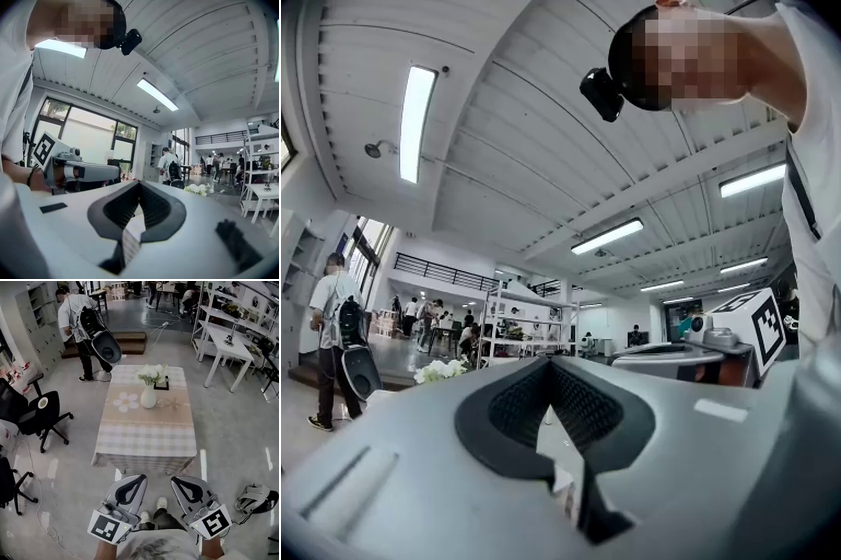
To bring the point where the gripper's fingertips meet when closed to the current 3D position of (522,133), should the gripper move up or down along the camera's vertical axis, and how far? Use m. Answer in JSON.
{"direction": "up", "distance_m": 1.456}

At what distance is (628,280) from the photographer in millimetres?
4916

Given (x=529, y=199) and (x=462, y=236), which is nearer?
(x=529, y=199)

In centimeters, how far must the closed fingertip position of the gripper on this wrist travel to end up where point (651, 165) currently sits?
218.7

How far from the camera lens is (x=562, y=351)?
140.29 inches

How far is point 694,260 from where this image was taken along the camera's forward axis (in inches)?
142.03

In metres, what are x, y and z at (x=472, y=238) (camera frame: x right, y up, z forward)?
(-1.754, 0.824, 2.988)

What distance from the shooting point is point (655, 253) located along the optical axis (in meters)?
3.391

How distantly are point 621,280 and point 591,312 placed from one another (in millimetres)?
1539

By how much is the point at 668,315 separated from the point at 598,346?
3.071 metres

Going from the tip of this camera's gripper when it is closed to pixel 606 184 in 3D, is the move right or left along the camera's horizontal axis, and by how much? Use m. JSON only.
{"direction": "right", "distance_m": 0.566}

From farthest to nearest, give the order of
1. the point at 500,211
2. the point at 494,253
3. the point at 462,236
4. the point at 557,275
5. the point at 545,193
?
1. the point at 557,275
2. the point at 494,253
3. the point at 462,236
4. the point at 500,211
5. the point at 545,193

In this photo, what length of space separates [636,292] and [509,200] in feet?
14.929

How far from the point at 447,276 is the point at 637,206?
6.295 meters

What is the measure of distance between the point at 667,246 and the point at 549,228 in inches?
97.38

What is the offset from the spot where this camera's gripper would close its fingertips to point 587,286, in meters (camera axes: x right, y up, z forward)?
(0.737, -0.152, 4.598)

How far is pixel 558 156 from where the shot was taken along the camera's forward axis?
1501mm

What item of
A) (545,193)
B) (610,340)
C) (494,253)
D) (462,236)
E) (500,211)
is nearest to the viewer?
(545,193)

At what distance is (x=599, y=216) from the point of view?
221.9 cm

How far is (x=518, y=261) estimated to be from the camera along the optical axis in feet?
11.953

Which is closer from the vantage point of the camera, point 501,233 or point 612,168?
point 612,168

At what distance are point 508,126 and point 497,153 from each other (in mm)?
343

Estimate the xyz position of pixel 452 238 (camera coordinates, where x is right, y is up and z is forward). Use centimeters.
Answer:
(-204.9, 77.8, 270.3)

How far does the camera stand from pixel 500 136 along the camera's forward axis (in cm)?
123.4

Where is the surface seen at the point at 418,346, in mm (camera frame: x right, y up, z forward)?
(-3834, -1854, 3397)

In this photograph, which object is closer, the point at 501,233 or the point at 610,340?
the point at 501,233

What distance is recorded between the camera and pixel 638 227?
2019 mm
